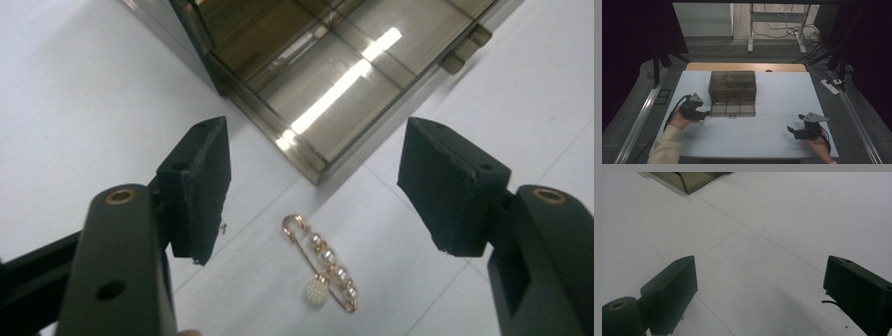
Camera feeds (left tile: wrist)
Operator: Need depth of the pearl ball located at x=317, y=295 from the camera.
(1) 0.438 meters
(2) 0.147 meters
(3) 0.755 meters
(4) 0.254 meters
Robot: 2
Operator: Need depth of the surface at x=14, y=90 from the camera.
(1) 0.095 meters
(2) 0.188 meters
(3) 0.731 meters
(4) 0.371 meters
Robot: 2
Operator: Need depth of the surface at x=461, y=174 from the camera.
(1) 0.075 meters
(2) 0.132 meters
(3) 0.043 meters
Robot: 1
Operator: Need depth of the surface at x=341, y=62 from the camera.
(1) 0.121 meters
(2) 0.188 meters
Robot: 2
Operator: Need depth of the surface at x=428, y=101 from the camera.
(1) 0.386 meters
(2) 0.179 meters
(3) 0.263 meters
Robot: 2
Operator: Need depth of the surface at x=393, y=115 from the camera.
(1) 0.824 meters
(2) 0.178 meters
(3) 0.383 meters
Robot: 2
